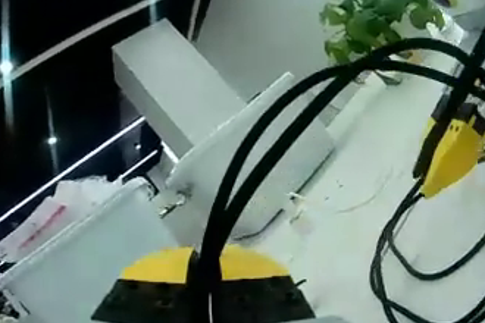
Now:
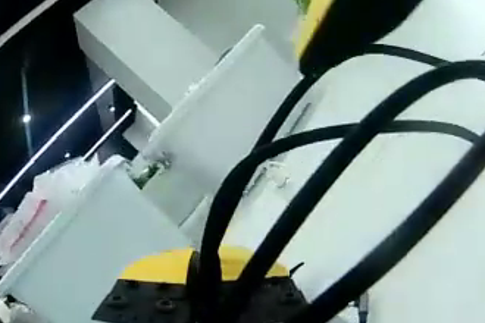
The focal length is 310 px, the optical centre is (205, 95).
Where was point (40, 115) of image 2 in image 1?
[65, 140]
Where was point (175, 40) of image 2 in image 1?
[208, 85]
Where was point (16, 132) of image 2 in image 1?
[40, 152]
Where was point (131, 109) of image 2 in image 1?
[157, 149]
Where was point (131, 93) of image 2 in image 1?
[159, 132]
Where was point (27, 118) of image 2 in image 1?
[52, 140]
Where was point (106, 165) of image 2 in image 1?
[128, 184]
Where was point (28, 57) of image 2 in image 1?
[62, 82]
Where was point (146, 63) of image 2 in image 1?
[177, 104]
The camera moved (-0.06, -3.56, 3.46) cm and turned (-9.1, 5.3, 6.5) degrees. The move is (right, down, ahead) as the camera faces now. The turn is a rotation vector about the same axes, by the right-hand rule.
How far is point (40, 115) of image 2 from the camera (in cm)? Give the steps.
Match in image 1: (65, 140)
Lens distortion: too large to triangulate
Depth by eye ≈ 415.8 cm
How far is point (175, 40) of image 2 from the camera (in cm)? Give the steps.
Match in image 1: (208, 85)
Lens distortion: small
Corrected for the turn = (208, 85) rotated by (9.1, -5.3, -6.5) degrees = (175, 36)
Parallax in y = 36 - 40 = -4 px, too small to triangulate
Depth by eye ≈ 310.6 cm
